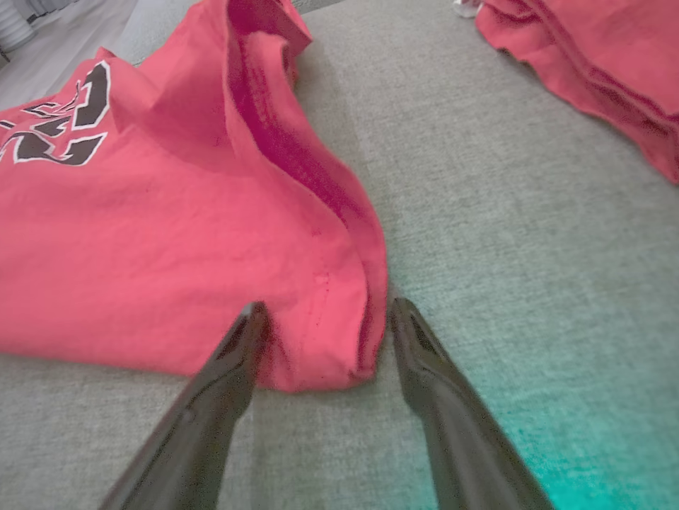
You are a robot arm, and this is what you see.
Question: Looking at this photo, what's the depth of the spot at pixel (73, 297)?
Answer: Its depth is about 116 millimetres.

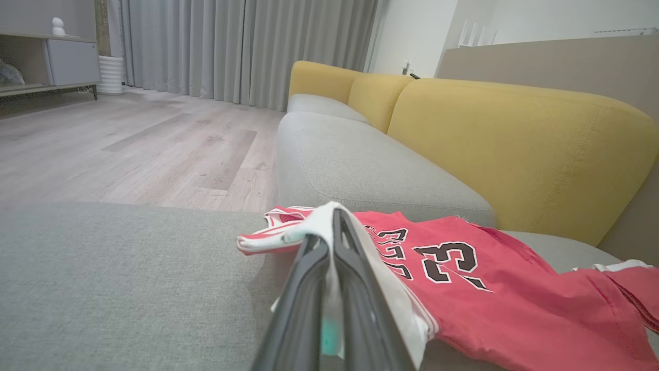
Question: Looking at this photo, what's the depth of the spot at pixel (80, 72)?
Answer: Its depth is about 1889 millimetres.

